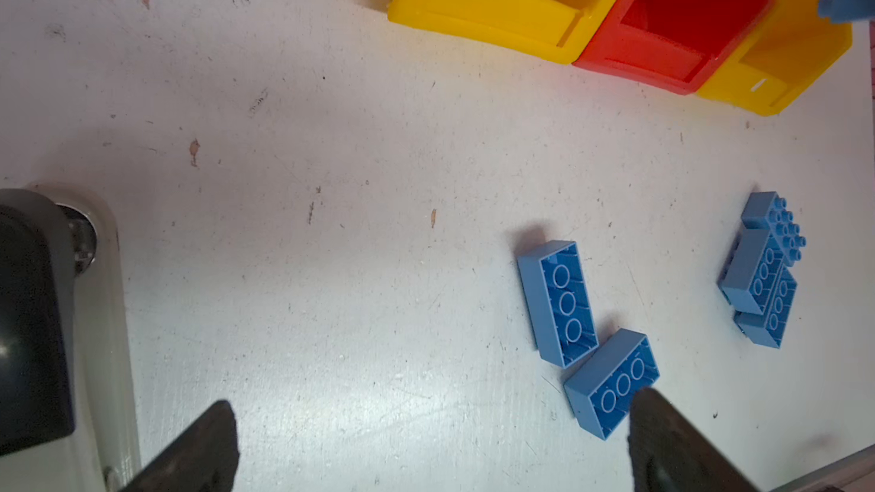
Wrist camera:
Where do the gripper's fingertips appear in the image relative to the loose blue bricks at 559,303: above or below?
below
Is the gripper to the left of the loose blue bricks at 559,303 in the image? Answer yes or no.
yes
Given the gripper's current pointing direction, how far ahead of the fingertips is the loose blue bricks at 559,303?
0.122 metres
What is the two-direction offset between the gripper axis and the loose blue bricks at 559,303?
0.089 metres right, 0.069 metres down
